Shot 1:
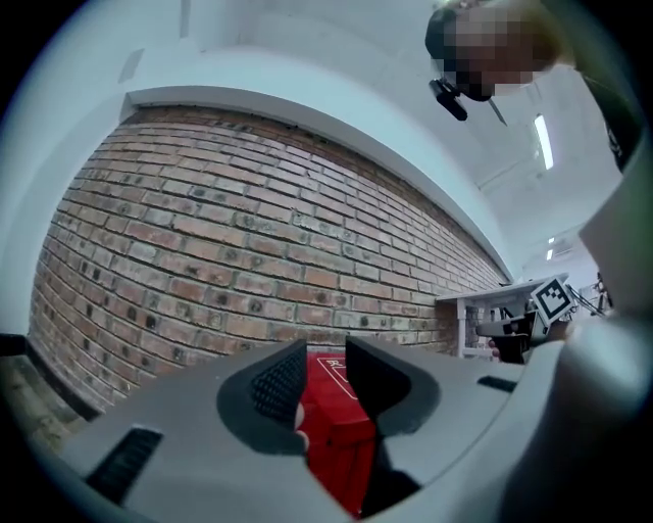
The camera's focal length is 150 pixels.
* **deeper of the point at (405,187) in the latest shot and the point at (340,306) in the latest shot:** The point at (405,187) in the latest shot
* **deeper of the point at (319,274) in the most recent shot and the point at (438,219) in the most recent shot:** The point at (438,219) in the most recent shot
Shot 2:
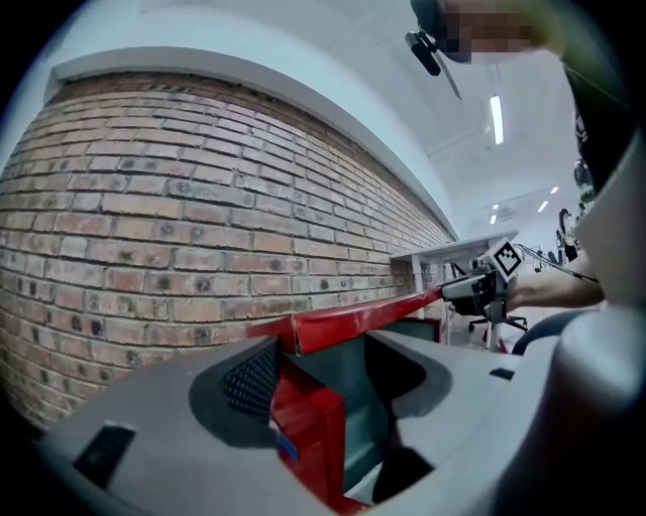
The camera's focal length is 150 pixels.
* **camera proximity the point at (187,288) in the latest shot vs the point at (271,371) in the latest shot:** The point at (271,371) in the latest shot
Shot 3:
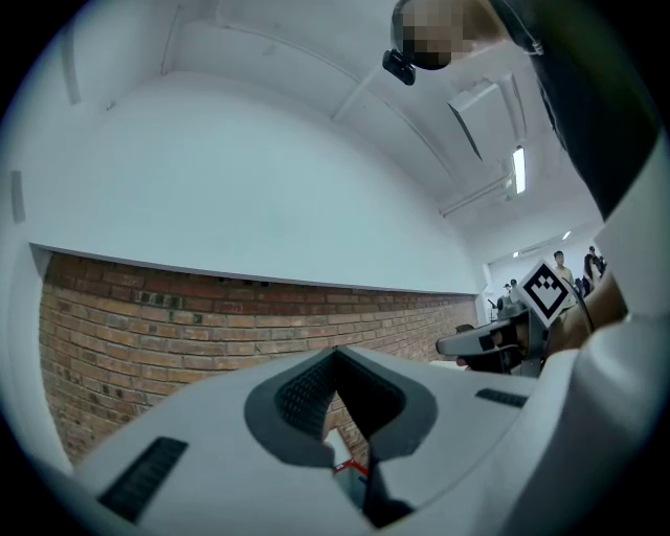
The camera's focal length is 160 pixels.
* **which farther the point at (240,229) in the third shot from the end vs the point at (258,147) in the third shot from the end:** The point at (258,147) in the third shot from the end
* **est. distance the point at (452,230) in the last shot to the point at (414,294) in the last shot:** 86.6 inches
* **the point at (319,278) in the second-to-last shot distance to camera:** 19.2 inches
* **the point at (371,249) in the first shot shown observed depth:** 23.3 inches
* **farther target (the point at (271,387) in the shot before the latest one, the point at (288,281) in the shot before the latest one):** The point at (288,281) in the shot before the latest one
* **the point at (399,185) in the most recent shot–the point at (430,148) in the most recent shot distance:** 33.5 inches
